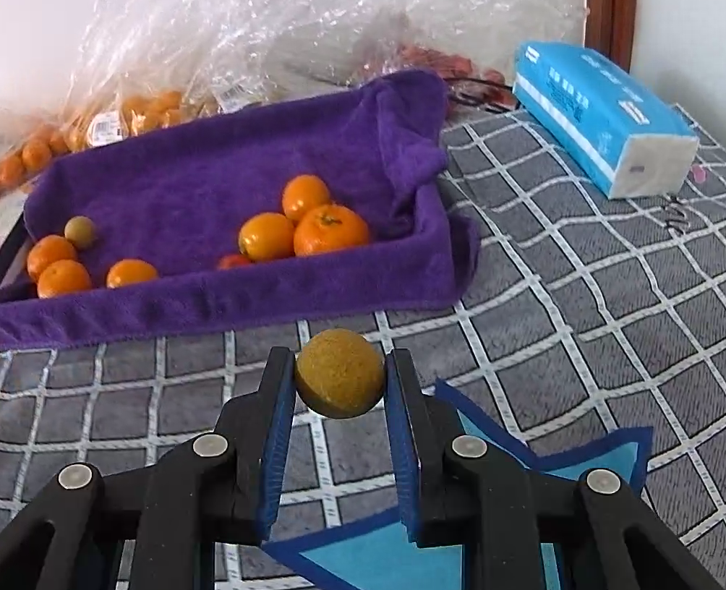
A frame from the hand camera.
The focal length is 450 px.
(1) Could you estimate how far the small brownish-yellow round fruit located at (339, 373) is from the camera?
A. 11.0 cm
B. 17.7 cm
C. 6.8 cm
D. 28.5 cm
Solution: A. 11.0 cm
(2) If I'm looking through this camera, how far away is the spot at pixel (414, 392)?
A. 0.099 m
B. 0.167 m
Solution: A. 0.099 m
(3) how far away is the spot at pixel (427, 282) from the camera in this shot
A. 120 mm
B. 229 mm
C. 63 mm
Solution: B. 229 mm
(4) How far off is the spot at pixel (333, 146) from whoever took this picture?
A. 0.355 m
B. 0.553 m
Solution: A. 0.355 m
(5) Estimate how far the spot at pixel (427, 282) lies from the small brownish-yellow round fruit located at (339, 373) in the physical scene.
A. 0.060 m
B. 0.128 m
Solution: B. 0.128 m
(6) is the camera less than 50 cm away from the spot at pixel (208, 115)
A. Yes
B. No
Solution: A. Yes
